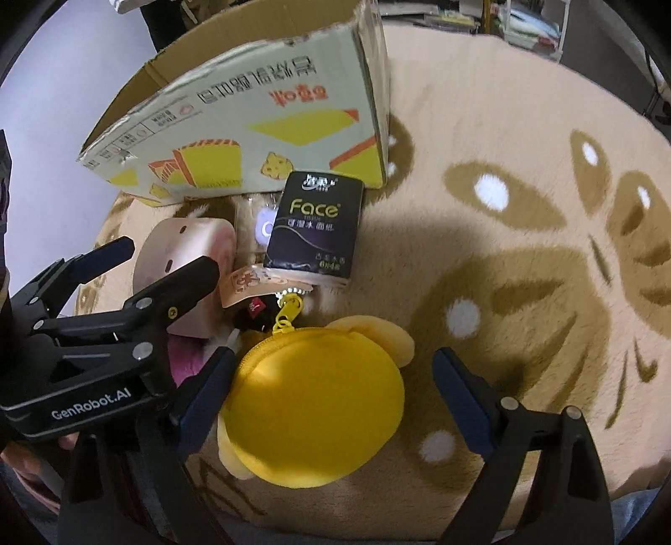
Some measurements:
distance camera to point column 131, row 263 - 222 mm
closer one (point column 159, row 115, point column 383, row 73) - point column 159, row 115
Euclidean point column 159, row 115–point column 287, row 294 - 122 mm
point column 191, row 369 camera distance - 140 mm
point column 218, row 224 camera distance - 146 mm
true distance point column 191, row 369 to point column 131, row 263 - 173 mm
